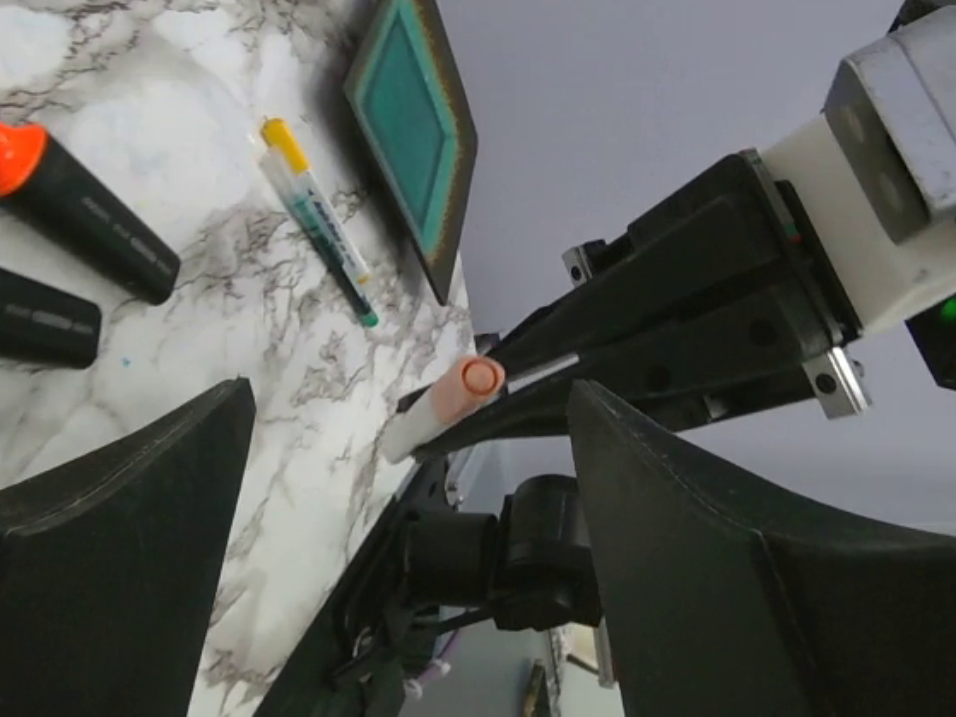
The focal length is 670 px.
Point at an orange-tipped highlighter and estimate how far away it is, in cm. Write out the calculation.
Position in the image: (33, 177)
Opposite edges: (29, 220), (80, 165)
Apparent size = √((80 - 29)² + (220 - 165)²) = 75 px
True size ≈ 2.4 cm
Depth = focal length · true size / apparent size = 670 · 2.4 / 75 = 21.4 cm
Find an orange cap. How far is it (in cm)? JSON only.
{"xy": [11, 151], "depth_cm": 19.5}
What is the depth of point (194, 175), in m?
0.294
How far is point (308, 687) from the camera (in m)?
0.351
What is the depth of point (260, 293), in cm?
33.6
